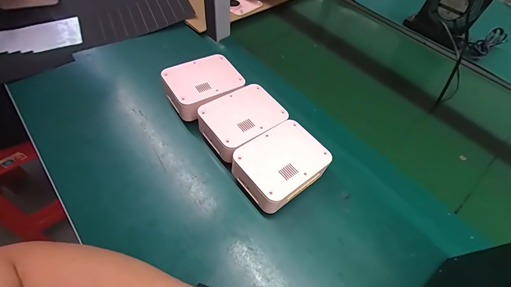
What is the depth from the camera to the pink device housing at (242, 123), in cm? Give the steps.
Opposite edges: (207, 140), (268, 93)
Real span parallel to the image plane ≈ 13.2 cm
Span in pixels = √((268 - 207)² + (140 - 93)²) = 77 px
Focal length ≈ 260 px
Distance = focal length · real span / span in pixels = 260 · 13.2 / 77 = 44.6 cm
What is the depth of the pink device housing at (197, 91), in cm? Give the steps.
Opposite edges: (170, 102), (229, 61)
Real span parallel to the image plane ≈ 13.4 cm
Span in pixels = √((229 - 170)² + (102 - 61)²) = 72 px
Distance = focal length · real span / span in pixels = 260 · 13.4 / 72 = 48.4 cm
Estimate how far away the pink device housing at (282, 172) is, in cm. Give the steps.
Opposite edges: (244, 189), (312, 136)
Real span parallel to the image plane ≈ 13.4 cm
Span in pixels = √((312 - 244)² + (189 - 136)²) = 86 px
Distance = focal length · real span / span in pixels = 260 · 13.4 / 86 = 40.5 cm
